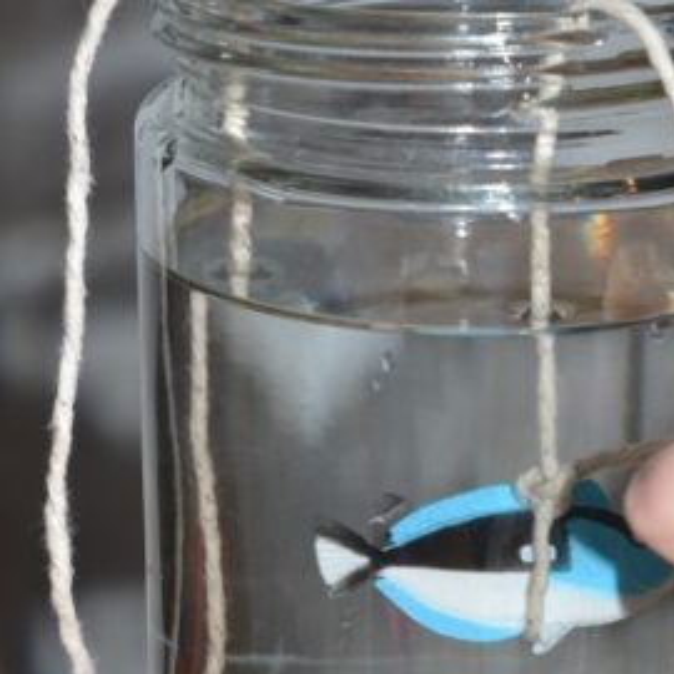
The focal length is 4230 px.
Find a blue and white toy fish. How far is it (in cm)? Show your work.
Pixel: (495, 565)
Opposite edges: (318, 560), (672, 570)
Span in the image = sqrt((672 - 318)**2 + (570 - 560)**2) = 354 px
Real span ~ 5.3 cm
Distance from the camera = focal length * real span / span in the image = 4230 * 5.3 / 354 = 63.3 cm
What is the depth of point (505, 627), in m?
0.634
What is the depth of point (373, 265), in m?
0.649
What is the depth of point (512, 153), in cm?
62.4
